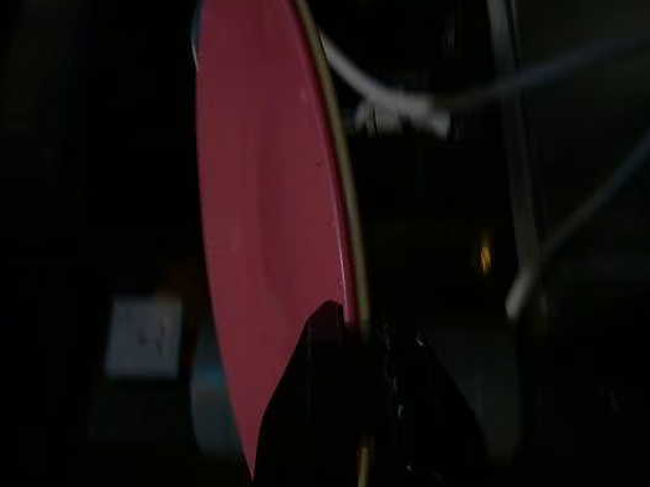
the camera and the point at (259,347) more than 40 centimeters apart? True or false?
False.

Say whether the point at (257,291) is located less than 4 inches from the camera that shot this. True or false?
False.

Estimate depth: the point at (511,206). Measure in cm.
The depth is 46 centimeters.

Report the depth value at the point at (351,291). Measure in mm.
Its depth is about 94 millimeters.

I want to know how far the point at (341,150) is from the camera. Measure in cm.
Approximately 10 centimeters.

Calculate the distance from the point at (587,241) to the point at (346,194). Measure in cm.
They're about 38 centimeters apart.

